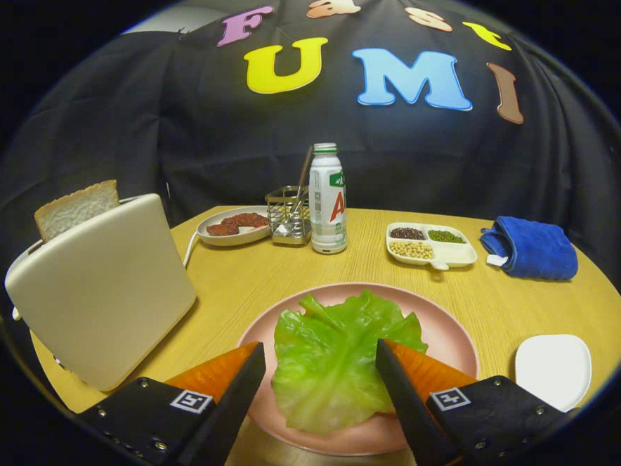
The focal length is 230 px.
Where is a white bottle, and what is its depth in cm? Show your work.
Location: (327, 202)
Edges: (308, 199), (345, 197)
Span in the image = √((345 - 308)² + (199 - 197)²) = 37 px
Actual span ≈ 5.8 cm
Distance from the camera = focal length × actual span / span in the image = 230 × 5.8 / 37 = 36.1 cm
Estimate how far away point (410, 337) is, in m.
0.161
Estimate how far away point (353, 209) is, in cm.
63.1
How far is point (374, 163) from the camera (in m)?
0.652
